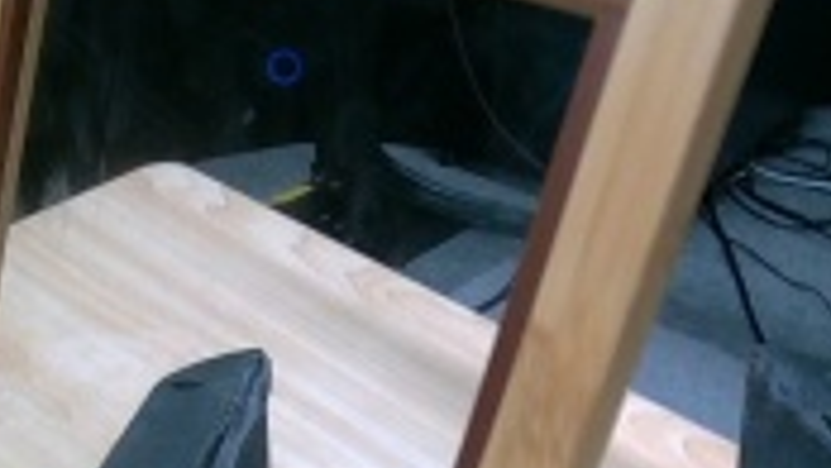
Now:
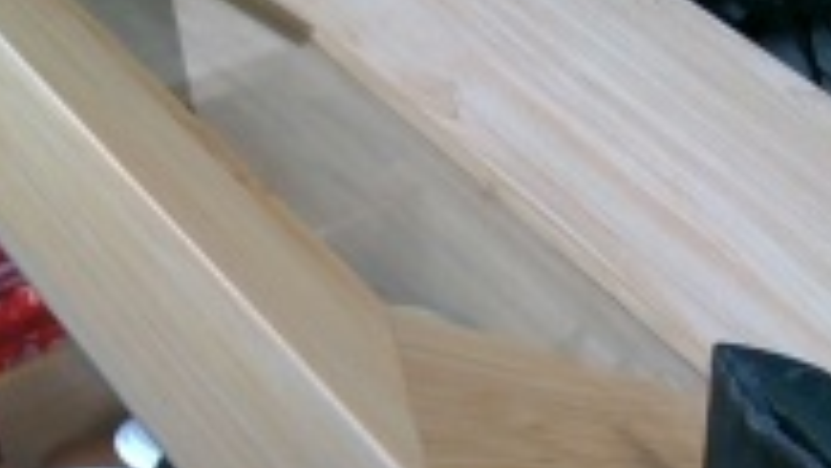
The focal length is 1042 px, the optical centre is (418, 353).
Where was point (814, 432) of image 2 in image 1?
on the gripper
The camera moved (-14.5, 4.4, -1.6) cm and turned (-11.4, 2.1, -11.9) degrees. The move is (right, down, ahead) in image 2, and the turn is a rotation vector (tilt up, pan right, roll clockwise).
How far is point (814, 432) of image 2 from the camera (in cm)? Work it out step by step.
In image 1: it moves with the camera, so can't triangulate
Estimated depth ≈ 8.3 cm
